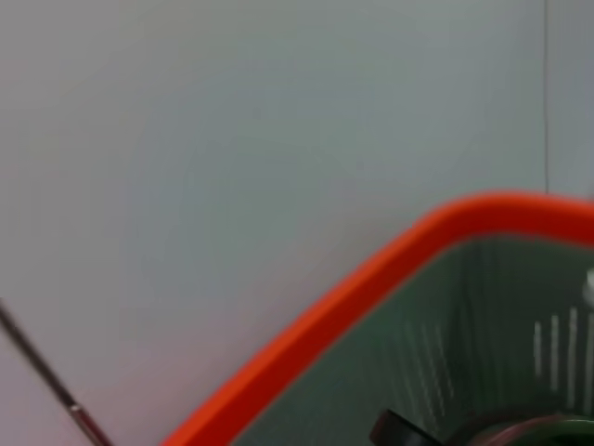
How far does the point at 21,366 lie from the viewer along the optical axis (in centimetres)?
21.8

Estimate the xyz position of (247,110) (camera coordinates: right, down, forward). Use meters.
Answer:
(-0.020, -0.053, 0.259)

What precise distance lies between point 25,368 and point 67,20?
0.426 feet

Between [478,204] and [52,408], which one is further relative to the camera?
[478,204]

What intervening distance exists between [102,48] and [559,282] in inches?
10.42

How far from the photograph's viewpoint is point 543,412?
0.390 m

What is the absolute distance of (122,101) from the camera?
218mm

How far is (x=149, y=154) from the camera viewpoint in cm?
23.2

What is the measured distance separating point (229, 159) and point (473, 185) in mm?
220

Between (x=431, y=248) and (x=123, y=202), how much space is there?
172 millimetres

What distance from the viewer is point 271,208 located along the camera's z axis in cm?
28.5

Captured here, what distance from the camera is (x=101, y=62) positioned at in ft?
0.685

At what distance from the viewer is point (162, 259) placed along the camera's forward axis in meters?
0.250

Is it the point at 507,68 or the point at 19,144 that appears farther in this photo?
the point at 507,68

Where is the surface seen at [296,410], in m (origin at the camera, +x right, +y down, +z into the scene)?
(0.003, 0.091, 0.283)

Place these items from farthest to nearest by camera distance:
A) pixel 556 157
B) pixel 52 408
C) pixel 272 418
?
pixel 556 157 > pixel 272 418 > pixel 52 408

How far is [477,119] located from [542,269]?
0.120 meters

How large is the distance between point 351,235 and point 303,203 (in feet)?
0.158

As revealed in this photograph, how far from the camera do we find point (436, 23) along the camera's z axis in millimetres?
333

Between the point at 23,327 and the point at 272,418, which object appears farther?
the point at 272,418

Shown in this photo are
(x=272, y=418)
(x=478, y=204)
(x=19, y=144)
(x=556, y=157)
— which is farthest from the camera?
(x=556, y=157)

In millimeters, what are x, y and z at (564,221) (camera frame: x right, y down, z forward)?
(143, -3, 299)

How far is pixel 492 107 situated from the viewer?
1.311ft
